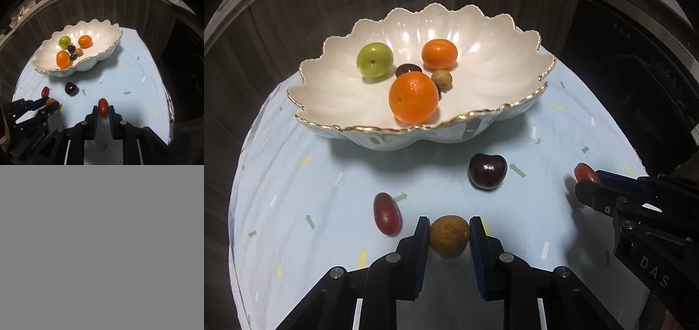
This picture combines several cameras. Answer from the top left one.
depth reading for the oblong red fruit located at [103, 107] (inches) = 4
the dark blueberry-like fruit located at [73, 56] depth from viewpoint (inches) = 8
